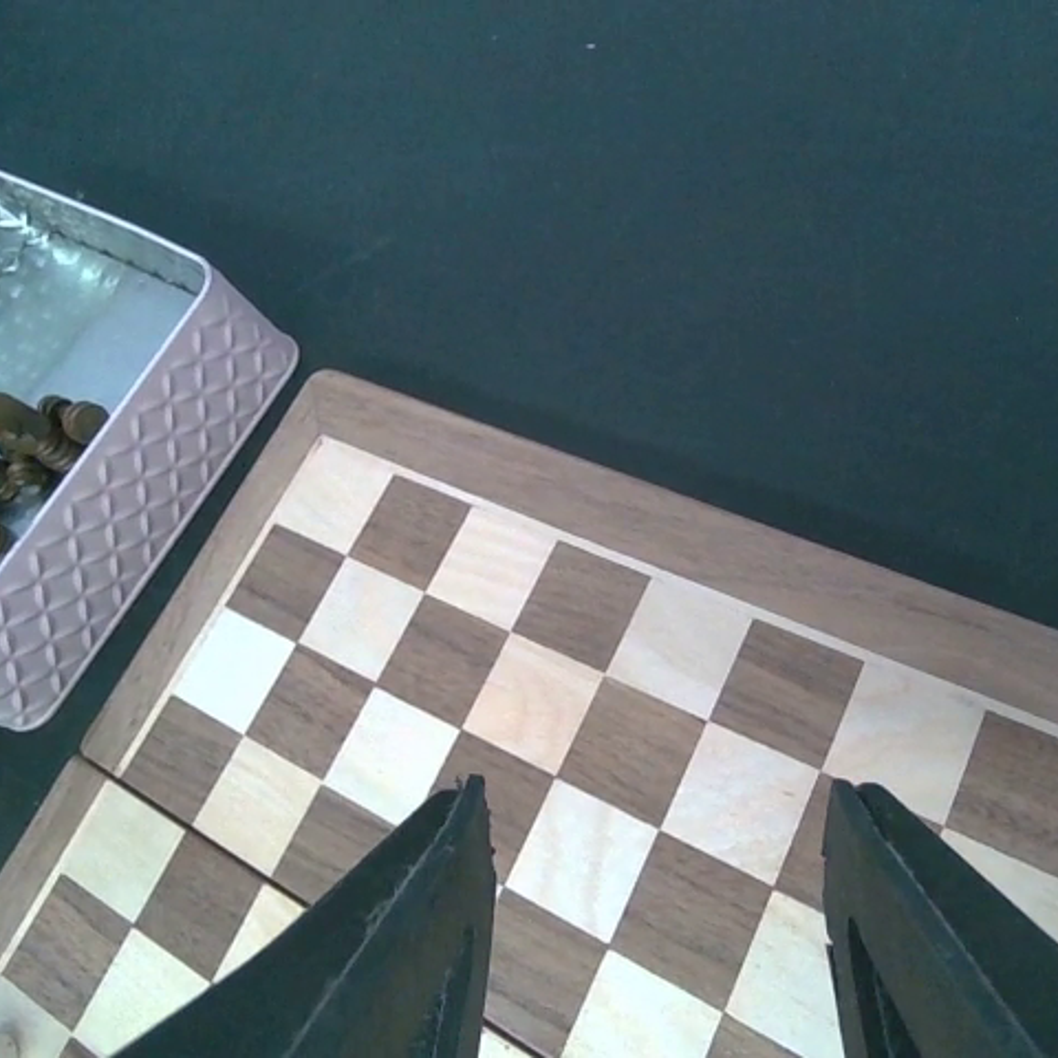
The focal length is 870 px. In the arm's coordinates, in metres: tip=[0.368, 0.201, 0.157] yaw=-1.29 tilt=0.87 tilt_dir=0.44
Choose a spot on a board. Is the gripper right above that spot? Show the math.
Board: pixel (428, 600)
Going straight down, the gripper lands at: (753, 866)
Offset right in the picture ≈ -0.091 m
Offset up in the picture ≈ 0.073 m
Picture right, in the arm's axes = (cos(yaw), sin(yaw)) = (cos(-1.29), sin(-1.29)) = (0.277, -0.961)
Picture up, in the arm's axes = (-sin(yaw), cos(yaw)) = (0.961, 0.277)
Move = offset right * picture right + offset up * picture up = -0.091 * (0.277, -0.961) + 0.073 * (0.961, 0.277) = (0.045, 0.108) m
Target = tip + move = (0.368, 0.201) + (0.045, 0.108) = (0.413, 0.309) m
Distance to move = sqrt(0.045^2 + 0.108^2) = 0.117 m
Lined up (within 0.02 m)? 0.117 >= 0.02, so no
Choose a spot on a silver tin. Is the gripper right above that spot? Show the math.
Silver tin: pixel (60, 298)
Going straight down, the gripper lands at: (753, 866)
Offset right in the picture ≈ -0.291 m
Offset up in the picture ≈ 0.234 m
Picture right, in the arm's axes = (cos(yaw), sin(yaw)) = (cos(-1.29), sin(-1.29)) = (0.277, -0.961)
Picture up, in the arm's axes = (-sin(yaw), cos(yaw)) = (0.961, 0.277)
Move = offset right * picture right + offset up * picture up = -0.291 * (0.277, -0.961) + 0.234 * (0.961, 0.277) = (0.144, 0.344) m
Target = tip + move = (0.368, 0.201) + (0.144, 0.344) = (0.512, 0.545) m
Distance to move = sqrt(0.144^2 + 0.344^2) = 0.373 m
Lined up (within 0.02 m)? 0.373 >= 0.02, so no
